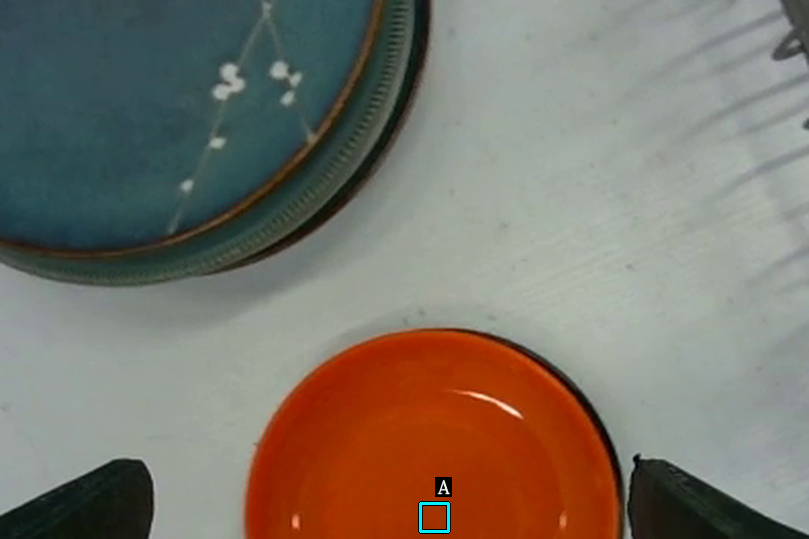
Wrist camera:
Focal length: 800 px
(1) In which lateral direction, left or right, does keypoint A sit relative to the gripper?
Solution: I'd say right.
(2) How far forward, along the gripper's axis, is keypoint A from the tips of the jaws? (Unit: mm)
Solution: 91 millimeters.
